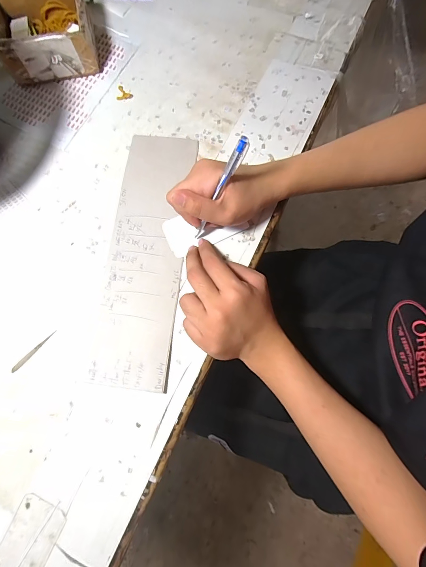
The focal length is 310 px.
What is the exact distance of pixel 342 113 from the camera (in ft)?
1.607

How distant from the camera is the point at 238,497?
1116mm

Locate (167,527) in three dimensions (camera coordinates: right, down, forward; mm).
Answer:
(-151, 800, 1060)

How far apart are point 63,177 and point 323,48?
1.362ft

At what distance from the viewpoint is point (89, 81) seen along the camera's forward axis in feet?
1.396

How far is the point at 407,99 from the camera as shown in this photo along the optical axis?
21.74 inches

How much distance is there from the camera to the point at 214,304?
12.39 inches

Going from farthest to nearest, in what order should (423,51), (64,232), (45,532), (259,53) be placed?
(423,51) > (259,53) > (64,232) > (45,532)

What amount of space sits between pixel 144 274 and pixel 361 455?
11.31 inches

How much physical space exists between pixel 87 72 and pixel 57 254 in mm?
274

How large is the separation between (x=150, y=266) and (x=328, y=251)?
11.49 inches

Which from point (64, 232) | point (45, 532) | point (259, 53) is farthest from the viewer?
point (259, 53)

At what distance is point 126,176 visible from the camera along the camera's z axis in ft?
1.292

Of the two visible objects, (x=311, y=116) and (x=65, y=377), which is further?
(x=311, y=116)

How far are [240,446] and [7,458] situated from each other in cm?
34.4

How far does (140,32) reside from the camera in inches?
17.22

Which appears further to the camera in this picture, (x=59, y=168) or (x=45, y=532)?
(x=59, y=168)

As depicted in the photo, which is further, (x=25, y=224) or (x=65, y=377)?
(x=25, y=224)

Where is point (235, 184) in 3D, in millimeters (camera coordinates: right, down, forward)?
(23, -105, 313)

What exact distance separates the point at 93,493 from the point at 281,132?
476 mm

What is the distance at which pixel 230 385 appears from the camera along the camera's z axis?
1.682ft

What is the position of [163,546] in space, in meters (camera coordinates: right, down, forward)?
(-0.167, 0.868, 1.071)

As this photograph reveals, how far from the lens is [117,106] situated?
0.416m
